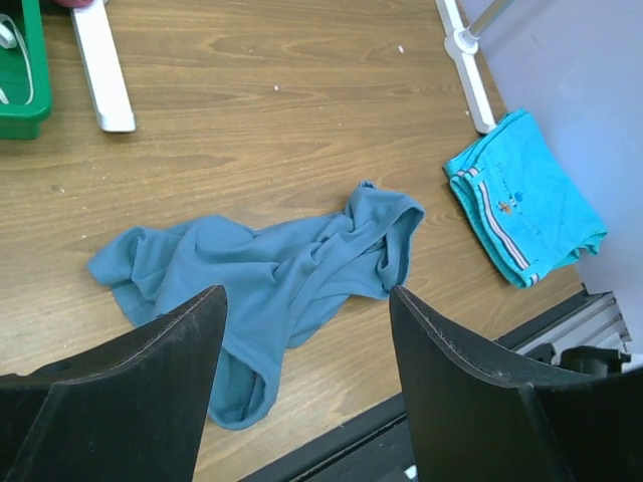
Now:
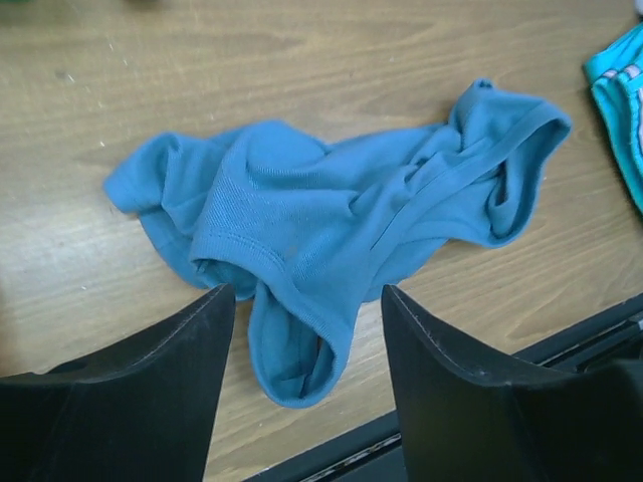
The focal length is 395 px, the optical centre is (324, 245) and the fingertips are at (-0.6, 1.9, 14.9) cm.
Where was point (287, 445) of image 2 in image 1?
[234, 470]
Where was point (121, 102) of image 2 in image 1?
[99, 206]
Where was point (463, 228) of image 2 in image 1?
[360, 286]
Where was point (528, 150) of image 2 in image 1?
[402, 228]
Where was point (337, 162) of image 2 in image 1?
[262, 242]
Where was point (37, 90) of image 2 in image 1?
[36, 200]
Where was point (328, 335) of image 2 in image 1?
[260, 369]
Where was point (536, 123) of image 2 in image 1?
[400, 210]
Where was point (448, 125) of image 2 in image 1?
[344, 213]
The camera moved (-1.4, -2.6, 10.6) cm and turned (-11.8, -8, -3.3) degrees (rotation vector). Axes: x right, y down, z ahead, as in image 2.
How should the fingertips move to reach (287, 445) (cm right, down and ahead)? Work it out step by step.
Match in image 1: (234, 470)
Lens distortion: small
Corrected for the turn = (234, 470) rotated by (11.8, 8, 3.3) degrees = (287, 365)
Shift in y = 365 - 445 = -80 px
Pixels from centre = 365 - 245 = 120 px
Depth = (focal length * move down - pixels from centre * move ahead) / shift = (395 * (-2.6) - 120 * 10.6) / (-80) = (-1027 - 1272) / (-80) = -2299 / (-80) = 28.7 cm
Right of the camera = (x - centre x) * depth / focal length = (287 - 324) * 28.7 / 395 = -2.7 cm
Down from the camera = (y - centre y) * depth / focal length = (445 - 245) * 28.7 / 395 = 14.5 cm
Offset = (right, down, depth) - fingertips = (-2.7, 14.5, 28.7) - (-0.6, 1.9, 14.9) = (-2.1, 12.6, 13.8) cm
Would the fingertips close on that exact spot? no
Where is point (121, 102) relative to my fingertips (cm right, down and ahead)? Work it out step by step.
Match in image 1: (99, 206)
Lens distortion: small
Corrected for the turn = (99, 206) rotated by (11.8, 8, 3.3) degrees = (164, 115)
Shift in x = 164 - 121 = 43 px
Pixels from centre = 164 - 324 = -160 px
Depth = (focal length * move right - pixels from centre * move ahead) / shift = (395 * (-1.4) - (-160) * 10.6) / 43 = (-553 - (-1696)) / 43 = 1143 / 43 = 26.6 cm
Right of the camera ≈ -13.8 cm
Down from the camera ≈ -9.8 cm
Offset = (right, down, depth) - fingertips = (-13.8, -9.8, 26.6) - (-0.6, 1.9, 14.9) = (-13.2, -11.7, 11.7) cm
Would the fingertips close on that exact spot? no
